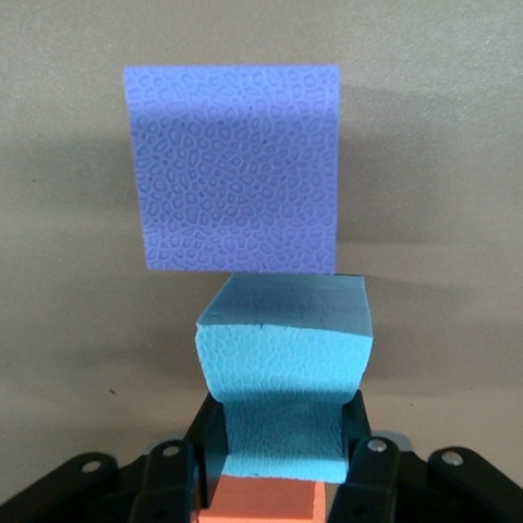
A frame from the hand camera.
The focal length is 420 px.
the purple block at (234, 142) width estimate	5.9 centimetres.
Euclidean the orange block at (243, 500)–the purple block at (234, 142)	15.2 centimetres.
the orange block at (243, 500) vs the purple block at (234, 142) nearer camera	The purple block.
